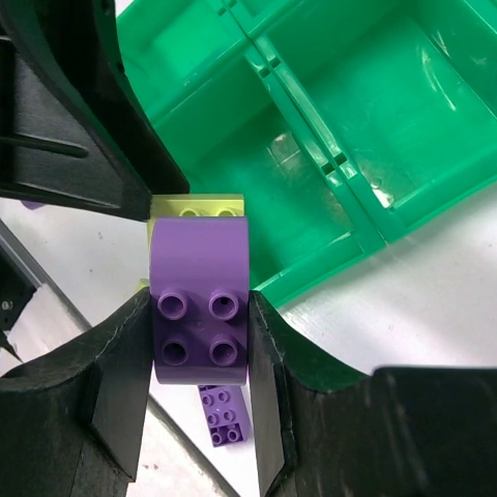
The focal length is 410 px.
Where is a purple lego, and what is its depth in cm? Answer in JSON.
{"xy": [200, 254], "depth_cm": 13.4}
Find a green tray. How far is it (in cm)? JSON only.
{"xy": [351, 124], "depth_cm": 33.8}
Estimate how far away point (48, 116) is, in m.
0.172
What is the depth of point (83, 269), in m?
0.463
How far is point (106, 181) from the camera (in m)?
0.172
